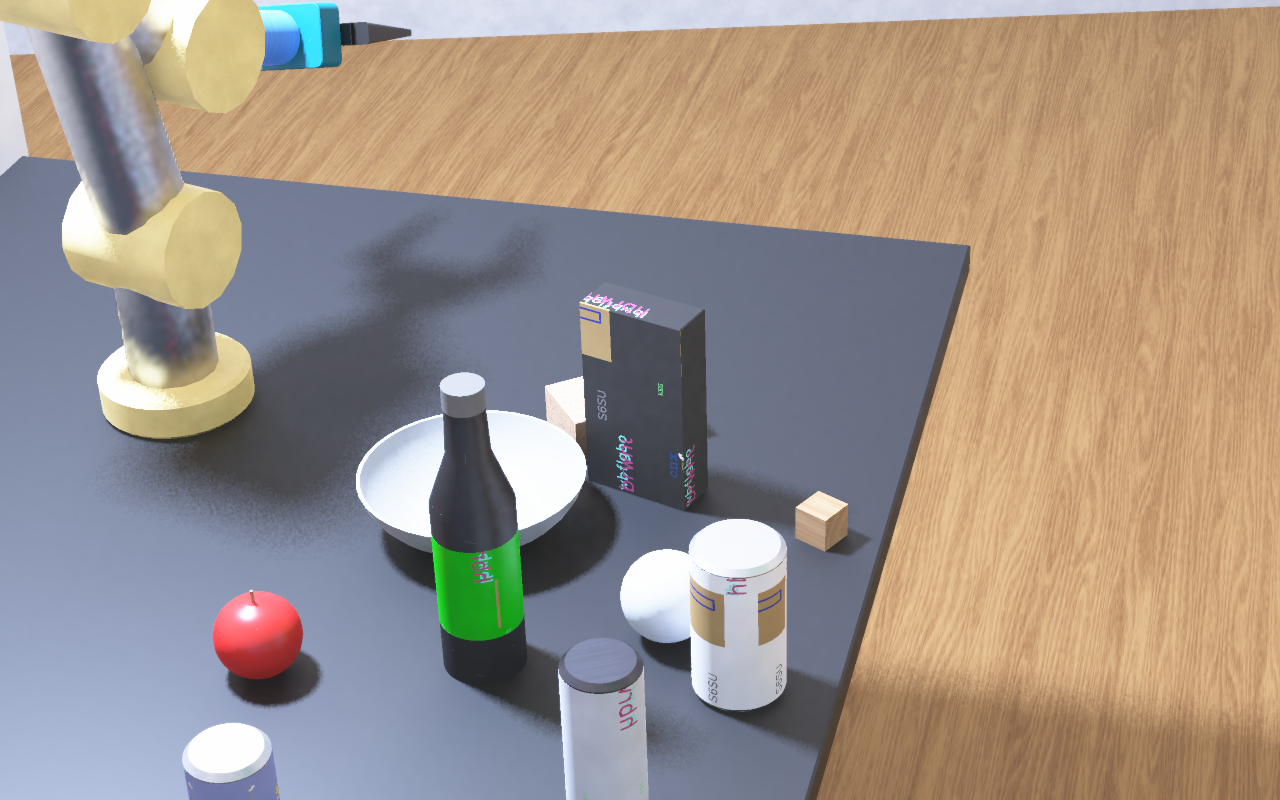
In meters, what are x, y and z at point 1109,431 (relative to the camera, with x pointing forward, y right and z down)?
(3.160, 0.647, 0.043)

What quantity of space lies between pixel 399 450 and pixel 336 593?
0.149 meters

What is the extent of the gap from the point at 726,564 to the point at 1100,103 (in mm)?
2720

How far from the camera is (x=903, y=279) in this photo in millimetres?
2090

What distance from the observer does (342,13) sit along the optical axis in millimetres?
4362

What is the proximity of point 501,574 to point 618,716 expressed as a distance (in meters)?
0.193

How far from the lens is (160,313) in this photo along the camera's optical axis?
1.863m

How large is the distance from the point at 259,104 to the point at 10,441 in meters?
2.335

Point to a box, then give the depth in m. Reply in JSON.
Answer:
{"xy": [645, 394], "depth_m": 1.750}

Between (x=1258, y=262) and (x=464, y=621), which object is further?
(x=1258, y=262)

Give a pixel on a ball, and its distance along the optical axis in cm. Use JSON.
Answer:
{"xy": [658, 596], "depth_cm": 160.8}

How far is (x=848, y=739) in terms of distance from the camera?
2631mm

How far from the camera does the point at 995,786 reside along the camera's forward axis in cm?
255.6

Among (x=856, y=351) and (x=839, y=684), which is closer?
(x=839, y=684)

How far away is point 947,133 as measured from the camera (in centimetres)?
397.2

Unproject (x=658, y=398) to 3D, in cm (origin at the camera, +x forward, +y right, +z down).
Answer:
(174.5, 1.4, -0.1)

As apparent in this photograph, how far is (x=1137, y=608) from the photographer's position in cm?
282.2

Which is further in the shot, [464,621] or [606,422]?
[606,422]

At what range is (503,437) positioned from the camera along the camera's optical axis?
1832mm
